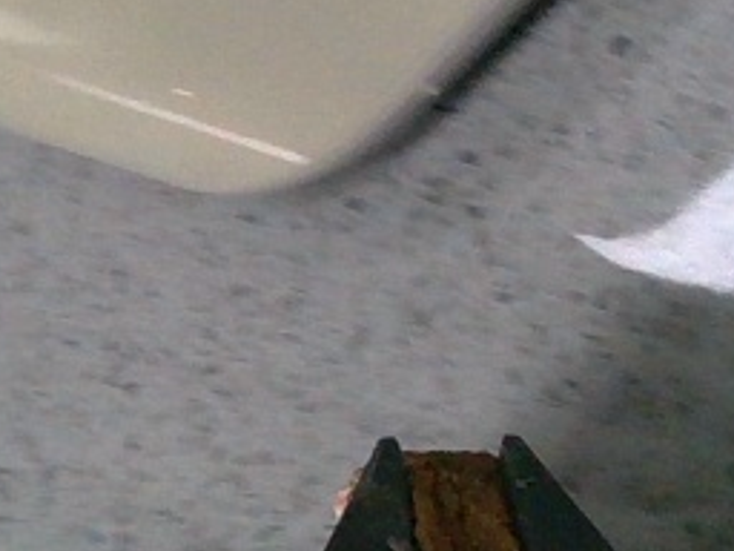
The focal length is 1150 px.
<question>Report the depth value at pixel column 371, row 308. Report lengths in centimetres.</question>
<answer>about 19.8 centimetres</answer>
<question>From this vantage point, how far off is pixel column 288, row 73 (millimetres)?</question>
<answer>about 161 millimetres</answer>
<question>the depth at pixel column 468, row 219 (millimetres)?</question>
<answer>about 190 millimetres</answer>
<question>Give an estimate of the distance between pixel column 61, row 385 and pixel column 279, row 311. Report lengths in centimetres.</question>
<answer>about 6.0 centimetres</answer>
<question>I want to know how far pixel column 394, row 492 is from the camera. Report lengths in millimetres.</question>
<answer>about 91 millimetres</answer>
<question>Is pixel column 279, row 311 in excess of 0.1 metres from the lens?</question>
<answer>yes</answer>
